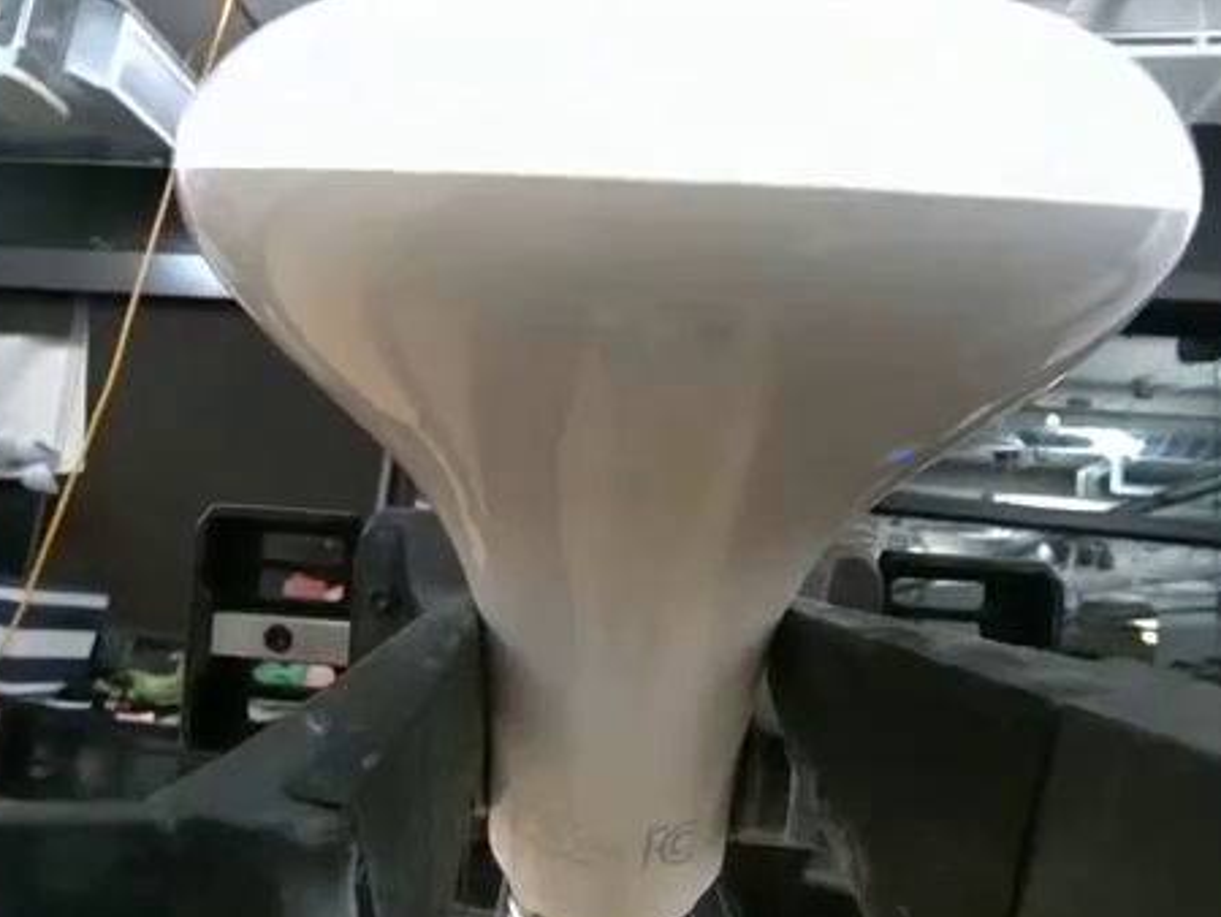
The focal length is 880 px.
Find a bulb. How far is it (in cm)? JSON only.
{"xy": [671, 248], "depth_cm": 6.3}
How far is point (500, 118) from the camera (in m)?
0.06
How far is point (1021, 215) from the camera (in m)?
0.06
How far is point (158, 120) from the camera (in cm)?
280.4
